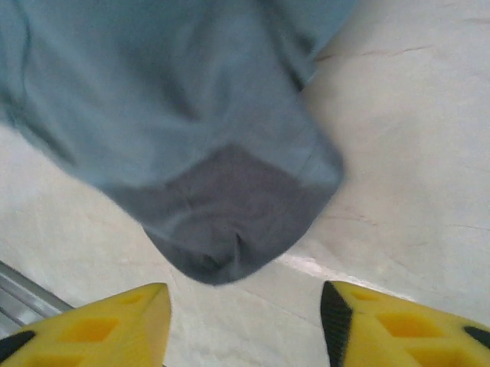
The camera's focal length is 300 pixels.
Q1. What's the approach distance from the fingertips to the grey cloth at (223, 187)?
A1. roughly 89mm

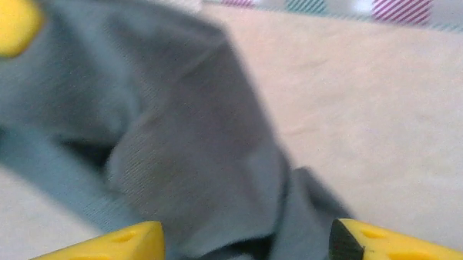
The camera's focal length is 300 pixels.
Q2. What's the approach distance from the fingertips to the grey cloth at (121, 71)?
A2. roughly 19mm

